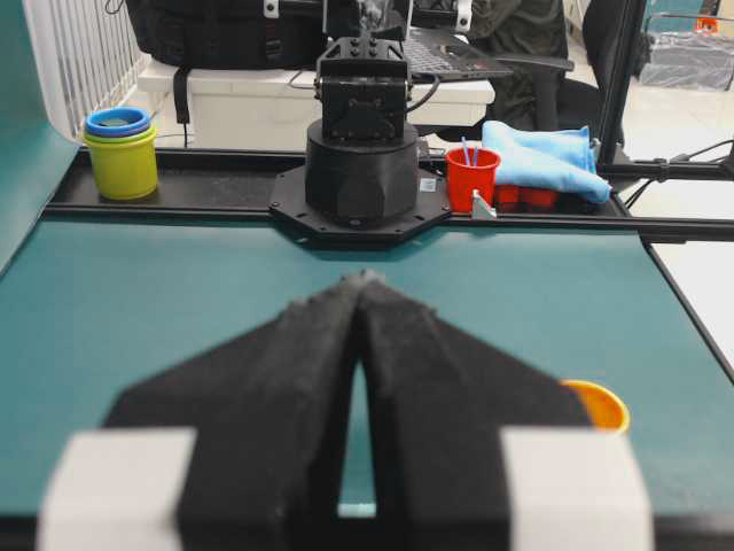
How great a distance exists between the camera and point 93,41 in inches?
79.81

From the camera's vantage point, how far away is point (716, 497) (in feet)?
1.621

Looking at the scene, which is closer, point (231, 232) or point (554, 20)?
point (231, 232)

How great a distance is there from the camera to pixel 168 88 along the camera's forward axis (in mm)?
1268

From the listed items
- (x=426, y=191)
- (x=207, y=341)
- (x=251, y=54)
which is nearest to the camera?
(x=207, y=341)

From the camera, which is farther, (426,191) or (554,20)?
(554,20)

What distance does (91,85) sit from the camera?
2.010m

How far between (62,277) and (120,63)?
169.5 cm

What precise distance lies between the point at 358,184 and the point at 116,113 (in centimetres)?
35.2

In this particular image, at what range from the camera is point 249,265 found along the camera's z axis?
745 mm

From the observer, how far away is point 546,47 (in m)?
2.065

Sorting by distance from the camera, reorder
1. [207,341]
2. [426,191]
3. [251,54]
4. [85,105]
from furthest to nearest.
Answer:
[85,105] → [251,54] → [426,191] → [207,341]

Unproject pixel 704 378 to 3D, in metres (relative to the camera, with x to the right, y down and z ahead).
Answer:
(0.291, 0.089, 0.603)

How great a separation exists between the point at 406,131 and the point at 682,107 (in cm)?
342.8

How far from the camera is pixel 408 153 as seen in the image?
76.3cm

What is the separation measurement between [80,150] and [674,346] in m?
0.768

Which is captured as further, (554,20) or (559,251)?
(554,20)

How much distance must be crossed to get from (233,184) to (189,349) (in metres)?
0.341

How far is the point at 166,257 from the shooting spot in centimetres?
75.6

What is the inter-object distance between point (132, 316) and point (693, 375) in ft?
1.609

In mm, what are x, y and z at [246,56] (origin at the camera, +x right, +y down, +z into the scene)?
(-188, -372, 1269)

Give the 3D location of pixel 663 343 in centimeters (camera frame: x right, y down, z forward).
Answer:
(27.4, 6.4, 64.3)

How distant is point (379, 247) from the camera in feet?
2.541
